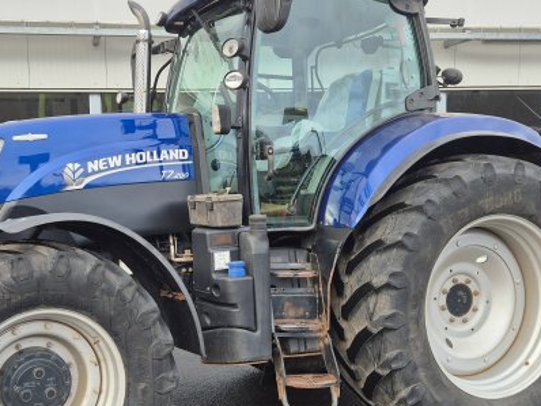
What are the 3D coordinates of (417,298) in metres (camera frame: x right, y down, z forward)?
(0.71, 0.46, 3.40)

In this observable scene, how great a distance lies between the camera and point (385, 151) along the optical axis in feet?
11.7

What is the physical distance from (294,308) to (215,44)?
150 centimetres

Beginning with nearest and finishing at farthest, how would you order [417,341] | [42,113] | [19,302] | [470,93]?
[19,302] → [417,341] → [42,113] → [470,93]

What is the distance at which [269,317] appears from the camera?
10.9ft

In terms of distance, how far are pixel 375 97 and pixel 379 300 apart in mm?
1258

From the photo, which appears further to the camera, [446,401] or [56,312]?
[446,401]

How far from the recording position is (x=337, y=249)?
348 cm

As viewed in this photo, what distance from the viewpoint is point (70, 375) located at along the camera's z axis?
284cm

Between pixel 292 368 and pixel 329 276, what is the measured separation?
0.57 meters

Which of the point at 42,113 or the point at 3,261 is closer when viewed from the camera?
the point at 3,261

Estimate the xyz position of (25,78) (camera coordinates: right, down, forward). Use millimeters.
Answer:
(-2681, -1372, 7246)

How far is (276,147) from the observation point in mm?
3673

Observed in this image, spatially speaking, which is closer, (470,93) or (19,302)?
(19,302)

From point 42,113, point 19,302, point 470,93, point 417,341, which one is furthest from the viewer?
point 470,93

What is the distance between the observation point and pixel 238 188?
11.7ft

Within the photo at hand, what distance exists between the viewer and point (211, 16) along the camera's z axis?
12.7 ft

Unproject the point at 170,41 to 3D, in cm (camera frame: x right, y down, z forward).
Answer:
(-65, -104, 437)

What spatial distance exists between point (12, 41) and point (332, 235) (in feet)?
16.8

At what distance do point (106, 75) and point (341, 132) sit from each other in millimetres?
4405

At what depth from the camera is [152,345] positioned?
9.41 ft

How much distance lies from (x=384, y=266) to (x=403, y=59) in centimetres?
137

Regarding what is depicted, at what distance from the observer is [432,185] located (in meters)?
3.55
